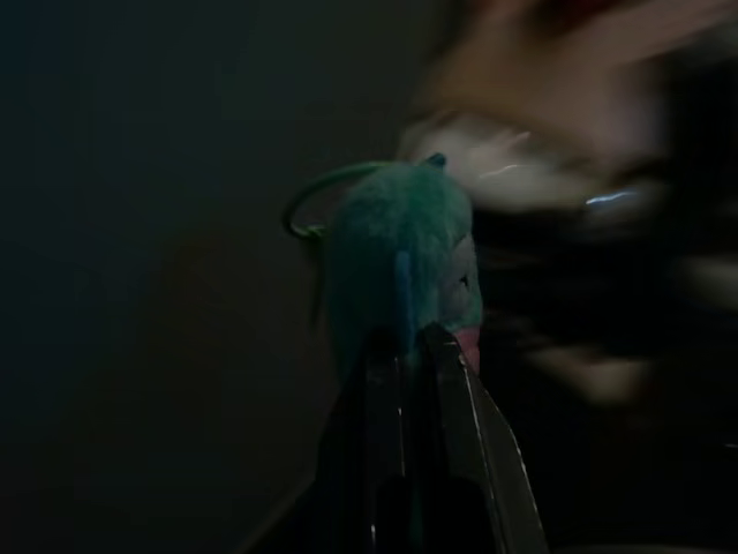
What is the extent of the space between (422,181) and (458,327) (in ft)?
0.123

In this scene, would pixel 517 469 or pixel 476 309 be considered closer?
pixel 517 469

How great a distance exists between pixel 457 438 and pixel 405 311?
3.2 centimetres

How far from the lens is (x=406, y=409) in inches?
3.28

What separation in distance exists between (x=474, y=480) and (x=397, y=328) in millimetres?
39

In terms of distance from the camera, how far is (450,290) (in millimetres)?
114

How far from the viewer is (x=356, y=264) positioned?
0.108 m

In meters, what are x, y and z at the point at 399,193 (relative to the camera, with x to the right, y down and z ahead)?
(0.006, -0.019, 0.114)

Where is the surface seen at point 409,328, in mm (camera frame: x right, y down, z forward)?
(7, 11, 98)

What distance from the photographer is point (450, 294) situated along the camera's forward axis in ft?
0.376

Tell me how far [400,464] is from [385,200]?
0.062 metres

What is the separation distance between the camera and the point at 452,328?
0.116 meters

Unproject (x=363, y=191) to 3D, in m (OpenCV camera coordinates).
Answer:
(-0.003, -0.020, 0.117)

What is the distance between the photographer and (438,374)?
84 millimetres

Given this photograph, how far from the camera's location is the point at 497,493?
0.067 meters

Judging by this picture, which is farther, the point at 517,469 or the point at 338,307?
the point at 338,307

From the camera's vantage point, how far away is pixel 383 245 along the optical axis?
0.105 metres

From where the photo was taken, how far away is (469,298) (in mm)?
124

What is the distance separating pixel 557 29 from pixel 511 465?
0.924m
